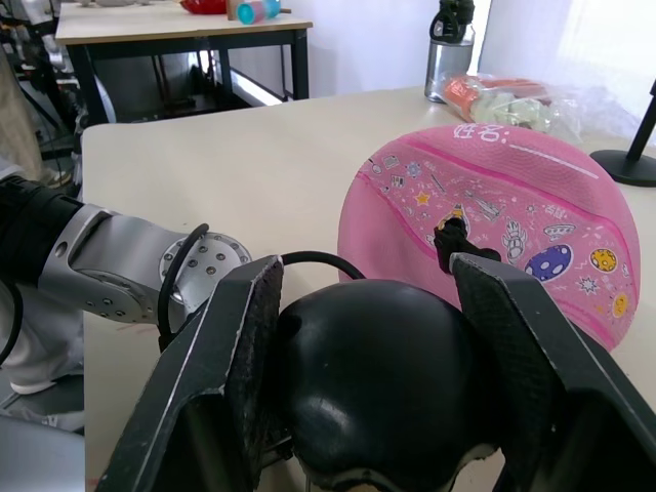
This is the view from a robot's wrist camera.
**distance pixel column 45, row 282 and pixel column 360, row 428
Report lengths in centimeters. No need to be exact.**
Roughly 24 cm in a straight line.

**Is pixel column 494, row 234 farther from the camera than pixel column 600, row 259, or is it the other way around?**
Pixel column 494, row 234 sits farther back.

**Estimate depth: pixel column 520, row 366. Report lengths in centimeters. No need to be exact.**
Close to 6 cm.

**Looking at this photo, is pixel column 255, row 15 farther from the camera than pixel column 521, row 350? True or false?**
true

